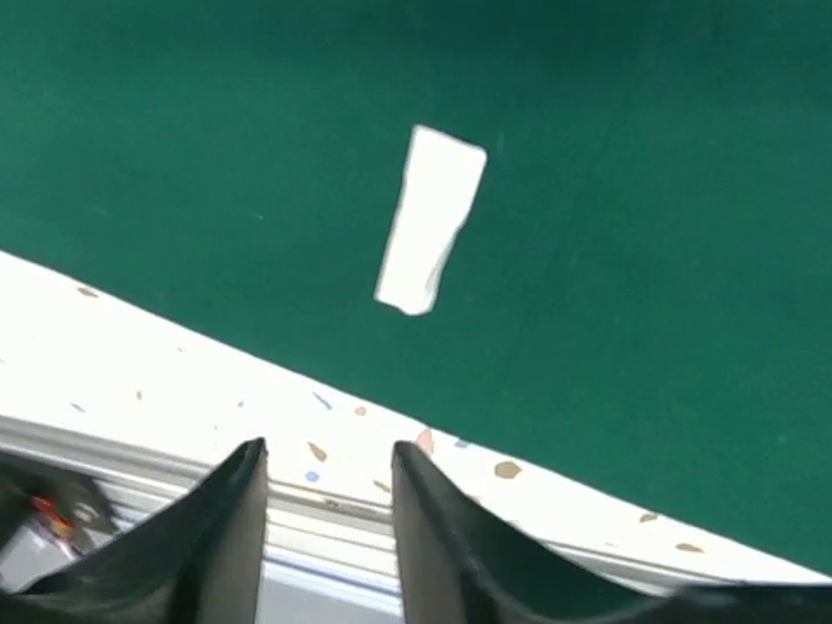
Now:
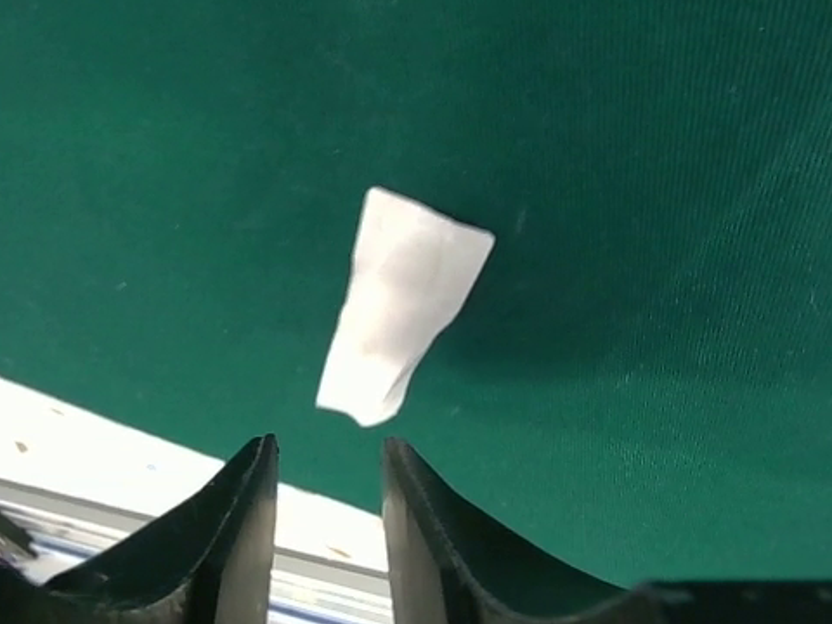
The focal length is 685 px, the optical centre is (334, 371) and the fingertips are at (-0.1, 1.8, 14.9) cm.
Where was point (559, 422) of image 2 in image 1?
[537, 302]
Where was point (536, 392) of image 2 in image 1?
[520, 276]
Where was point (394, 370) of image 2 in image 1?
[430, 264]
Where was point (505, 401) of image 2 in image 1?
[501, 286]
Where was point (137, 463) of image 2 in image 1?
[233, 396]
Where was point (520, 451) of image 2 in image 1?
[514, 334]
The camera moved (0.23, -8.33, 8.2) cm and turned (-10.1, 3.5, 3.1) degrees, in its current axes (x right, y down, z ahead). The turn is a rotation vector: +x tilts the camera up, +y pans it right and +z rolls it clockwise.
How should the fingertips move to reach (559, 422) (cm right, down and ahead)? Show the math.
Same point in image 1: (537, 302)
Lens distortion: small
Corrected for the turn = (537, 302) rotated by (10.1, -3.5, -3.1) degrees = (491, 169)
Parallax in y = 169 - 422 = -253 px
Pixels from centre = 169 - 371 = -202 px
Depth = (focal length * move down - pixels from centre * move ahead) / parallax = (685 * (-8.33) - (-202) * 8.2) / (-253) = (-5706.05 - (-1656.4)) / (-253) = -4049.65 / (-253) = 16.0 cm
Right of the camera = (x - centre x) * depth / focal length = (559 - 334) * 16.0 / 685 = 5.3 cm
Down from the camera = (y - centre y) * depth / focal length = (422 - 371) * 16.0 / 685 = 1.2 cm
Offset = (right, down, depth) - fingertips = (5.3, 1.2, 16.0) - (-0.1, 1.8, 14.9) = (5.4, -0.6, 1.1) cm
Between the fingers? no
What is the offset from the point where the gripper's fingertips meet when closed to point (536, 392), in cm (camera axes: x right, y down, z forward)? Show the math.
Same point in image 1: (520, 276)
Lens distortion: small
Corrected for the turn = (520, 276) rotated by (10.1, -3.5, -3.1) degrees = (474, 142)
Parallax in y = 142 - 392 = -250 px
Pixels from centre = 142 - 371 = -229 px
Depth = (focal length * move down - pixels from centre * move ahead) / parallax = (685 * (-8.33) - (-229) * 8.2) / (-250) = (-5706.05 - (-1877.8)) / (-250) = -3828.25 / (-250) = 15.3 cm
Right of the camera = (x - centre x) * depth / focal length = (536 - 334) * 15.3 / 685 = 4.5 cm
Down from the camera = (y - centre y) * depth / focal length = (392 - 371) * 15.3 / 685 = 0.5 cm
Offset = (right, down, depth) - fingertips = (4.5, 0.5, 15.3) - (-0.1, 1.8, 14.9) = (4.6, -1.3, 0.4) cm
Between the fingers? maybe
